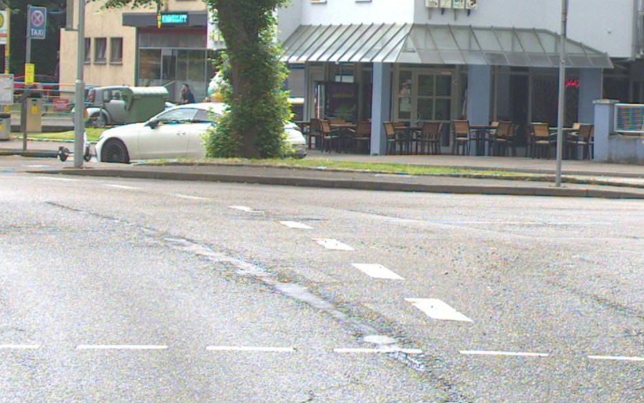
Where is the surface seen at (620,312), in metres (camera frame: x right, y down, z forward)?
(2.05, 0.76, 15.82)

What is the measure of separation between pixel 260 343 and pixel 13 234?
368 inches

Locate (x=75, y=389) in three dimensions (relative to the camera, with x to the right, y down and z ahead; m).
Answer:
(-1.17, 0.89, 11.11)

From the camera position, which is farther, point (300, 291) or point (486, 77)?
point (486, 77)

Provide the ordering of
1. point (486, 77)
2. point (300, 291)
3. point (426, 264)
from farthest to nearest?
point (486, 77) > point (426, 264) > point (300, 291)

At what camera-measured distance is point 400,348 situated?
43.2ft

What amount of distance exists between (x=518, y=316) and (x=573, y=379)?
3288 mm

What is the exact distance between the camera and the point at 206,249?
67.8 ft

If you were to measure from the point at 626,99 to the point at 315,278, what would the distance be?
123ft

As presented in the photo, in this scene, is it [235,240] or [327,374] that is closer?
[327,374]

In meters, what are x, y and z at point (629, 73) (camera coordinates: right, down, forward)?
(8.50, -3.51, 63.49)

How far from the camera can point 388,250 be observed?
68.8 feet

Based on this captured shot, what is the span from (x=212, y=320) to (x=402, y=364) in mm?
2267

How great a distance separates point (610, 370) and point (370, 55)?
47.4 meters

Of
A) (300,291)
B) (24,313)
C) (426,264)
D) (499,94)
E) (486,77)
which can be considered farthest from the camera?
(486,77)

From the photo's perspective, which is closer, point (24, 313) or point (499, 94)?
point (24, 313)

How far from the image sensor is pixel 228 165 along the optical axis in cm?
3912

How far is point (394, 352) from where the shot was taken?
1292 cm

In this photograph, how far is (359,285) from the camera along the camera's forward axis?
56.2 ft

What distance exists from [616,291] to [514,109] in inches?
1752

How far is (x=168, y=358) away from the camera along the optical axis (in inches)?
489

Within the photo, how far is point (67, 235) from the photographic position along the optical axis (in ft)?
72.0

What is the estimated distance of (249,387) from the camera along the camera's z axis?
37.2 ft
